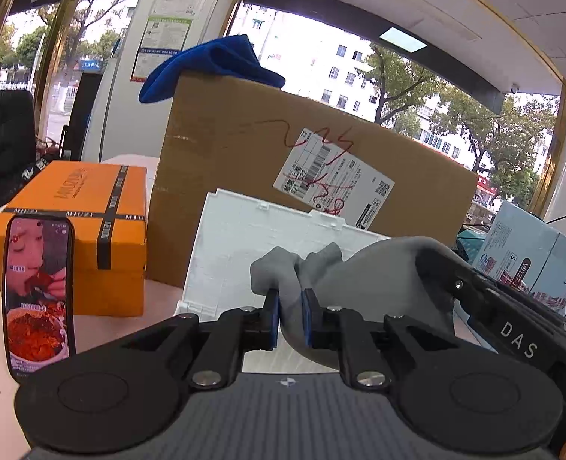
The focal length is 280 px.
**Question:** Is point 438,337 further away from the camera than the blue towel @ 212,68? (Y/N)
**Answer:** N

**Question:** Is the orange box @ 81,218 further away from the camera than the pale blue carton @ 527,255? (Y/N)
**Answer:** N

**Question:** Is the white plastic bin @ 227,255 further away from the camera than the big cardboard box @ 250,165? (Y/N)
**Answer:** N

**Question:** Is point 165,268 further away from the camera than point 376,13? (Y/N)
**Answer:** N

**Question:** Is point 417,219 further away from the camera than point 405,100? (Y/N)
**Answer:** N

